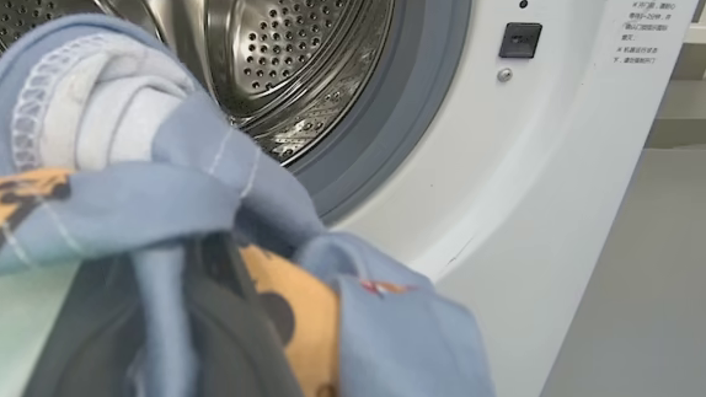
Camera distance of pixel (431,154), in centimetres?
Answer: about 42.3 cm
Let me know the depth of pixel (695,252). (in centimetres)
Answer: about 110.2 cm
For this image, is pixel (474,35) less than 60 cm away from the camera?
Answer: yes
Which one is farther, camera-wise: pixel (428,92) or pixel (693,250)?
Answer: pixel (693,250)
Which would the camera see as farther away: pixel (693,234) or pixel (508,381)?
Answer: pixel (693,234)
In three-dimensional space, how far apart are pixel (693,250) and pixel (431,154), in centimetres?
Answer: about 82.7 cm
If you stretched a string from pixel (428,92) straight to pixel (695,252), how long would it be, in centimetres?
Answer: about 85.5 cm
